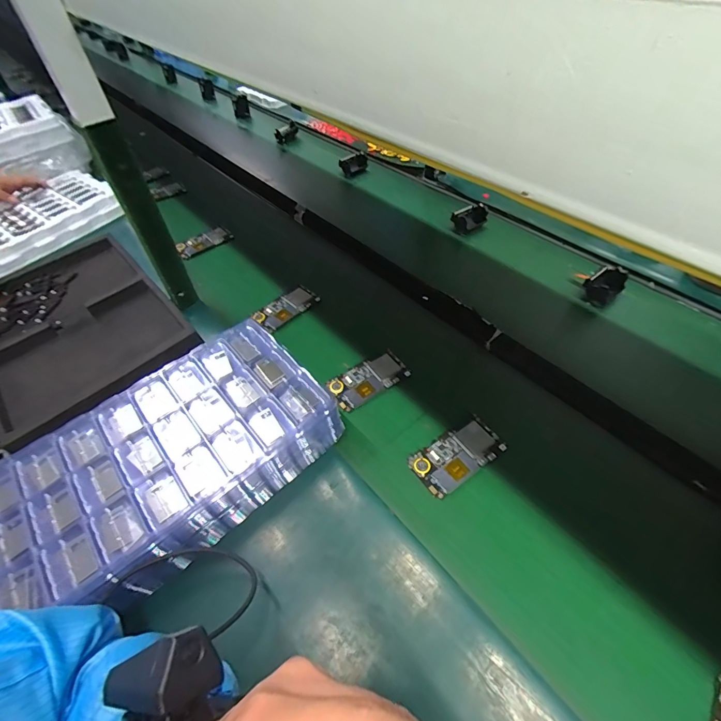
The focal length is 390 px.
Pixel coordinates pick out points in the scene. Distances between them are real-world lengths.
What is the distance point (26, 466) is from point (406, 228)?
88.1cm

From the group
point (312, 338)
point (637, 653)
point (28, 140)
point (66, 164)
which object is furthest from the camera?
point (66, 164)

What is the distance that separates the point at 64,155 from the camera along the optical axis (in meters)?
1.111

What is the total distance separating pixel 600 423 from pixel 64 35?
81.4 cm

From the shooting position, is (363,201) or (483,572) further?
(363,201)

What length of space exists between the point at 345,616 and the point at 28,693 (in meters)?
0.263

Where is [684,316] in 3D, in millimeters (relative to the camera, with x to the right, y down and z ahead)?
(549, -74, 657)

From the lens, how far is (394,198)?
1.027 metres

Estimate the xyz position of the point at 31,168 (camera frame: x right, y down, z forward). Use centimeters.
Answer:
(-94.6, -55.2, 111.5)

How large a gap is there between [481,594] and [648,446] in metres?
0.344

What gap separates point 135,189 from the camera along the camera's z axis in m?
0.565

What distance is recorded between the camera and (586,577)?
0.425m

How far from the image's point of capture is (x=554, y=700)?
352 mm

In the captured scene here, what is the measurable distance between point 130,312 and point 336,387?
468 mm

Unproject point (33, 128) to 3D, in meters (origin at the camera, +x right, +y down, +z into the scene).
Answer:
(-0.845, -0.600, 1.002)

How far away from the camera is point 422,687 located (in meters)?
0.368

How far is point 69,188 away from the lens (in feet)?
3.581

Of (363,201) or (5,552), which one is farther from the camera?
(363,201)

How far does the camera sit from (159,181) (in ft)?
3.561

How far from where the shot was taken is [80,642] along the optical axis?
0.976 ft

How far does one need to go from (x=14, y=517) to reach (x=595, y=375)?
86.6 centimetres

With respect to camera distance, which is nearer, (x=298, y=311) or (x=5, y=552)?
(x=5, y=552)

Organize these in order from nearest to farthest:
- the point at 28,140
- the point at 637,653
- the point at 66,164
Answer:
the point at 637,653 < the point at 28,140 < the point at 66,164
